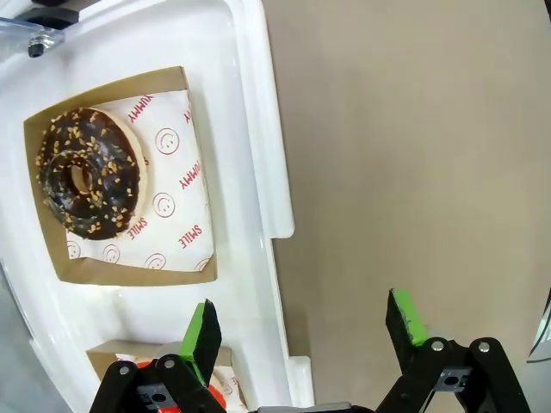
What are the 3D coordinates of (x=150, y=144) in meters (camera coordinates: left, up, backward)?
(0.087, 0.046, -0.202)

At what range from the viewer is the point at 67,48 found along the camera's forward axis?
18.2 cm

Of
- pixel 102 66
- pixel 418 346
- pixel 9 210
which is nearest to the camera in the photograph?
pixel 418 346

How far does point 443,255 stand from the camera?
0.211 meters

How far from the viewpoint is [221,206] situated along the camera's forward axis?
20.9cm

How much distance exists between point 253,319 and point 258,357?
38mm

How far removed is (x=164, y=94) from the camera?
0.190 metres

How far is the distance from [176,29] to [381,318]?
0.852 ft

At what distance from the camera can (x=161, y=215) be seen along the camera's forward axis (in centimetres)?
21.5

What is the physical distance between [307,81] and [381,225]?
0.359 feet

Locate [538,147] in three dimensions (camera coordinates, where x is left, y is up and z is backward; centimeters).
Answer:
(-21.0, 5.0, -18.1)

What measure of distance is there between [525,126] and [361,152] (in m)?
0.140

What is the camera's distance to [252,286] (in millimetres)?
221

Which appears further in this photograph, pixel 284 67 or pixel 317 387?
pixel 317 387

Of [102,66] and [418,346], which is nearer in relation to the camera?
[418,346]

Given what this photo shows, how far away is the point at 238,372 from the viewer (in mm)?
242

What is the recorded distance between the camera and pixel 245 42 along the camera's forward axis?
0.162m

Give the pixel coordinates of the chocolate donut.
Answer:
(86,172)
